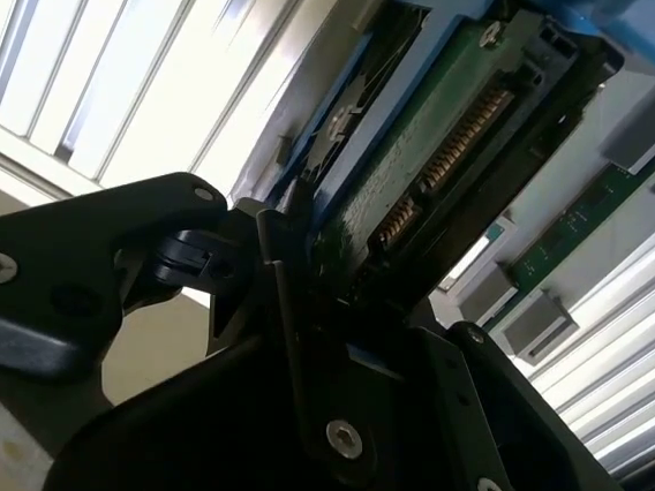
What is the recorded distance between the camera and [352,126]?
151 millimetres

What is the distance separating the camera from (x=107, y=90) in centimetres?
21.7

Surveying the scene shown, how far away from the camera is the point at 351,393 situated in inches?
3.01

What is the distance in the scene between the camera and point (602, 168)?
0.229m

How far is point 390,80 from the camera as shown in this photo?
135mm

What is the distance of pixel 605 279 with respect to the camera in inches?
10.68

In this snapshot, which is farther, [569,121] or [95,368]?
[569,121]

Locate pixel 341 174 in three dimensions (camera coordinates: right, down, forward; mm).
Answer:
(4, -21, 134)

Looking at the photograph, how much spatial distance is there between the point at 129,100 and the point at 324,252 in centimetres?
15.3

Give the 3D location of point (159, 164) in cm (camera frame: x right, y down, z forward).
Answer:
(-8.9, -4.3, 23.7)

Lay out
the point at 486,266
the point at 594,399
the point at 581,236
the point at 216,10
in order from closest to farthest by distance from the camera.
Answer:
the point at 216,10 → the point at 581,236 → the point at 486,266 → the point at 594,399

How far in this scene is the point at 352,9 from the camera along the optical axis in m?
0.192

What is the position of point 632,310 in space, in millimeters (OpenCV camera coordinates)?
(185, 39, 283)

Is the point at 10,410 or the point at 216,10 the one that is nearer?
the point at 10,410

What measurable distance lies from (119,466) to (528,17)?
0.340 ft

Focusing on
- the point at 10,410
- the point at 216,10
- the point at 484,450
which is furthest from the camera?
the point at 216,10

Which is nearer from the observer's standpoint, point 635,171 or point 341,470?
point 341,470

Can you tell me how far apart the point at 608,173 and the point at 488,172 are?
167 millimetres

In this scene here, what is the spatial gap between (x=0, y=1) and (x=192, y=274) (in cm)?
19.1

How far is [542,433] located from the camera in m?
0.095

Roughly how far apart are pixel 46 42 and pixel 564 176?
26.0 cm

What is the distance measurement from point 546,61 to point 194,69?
0.170m

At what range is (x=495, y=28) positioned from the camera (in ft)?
0.317
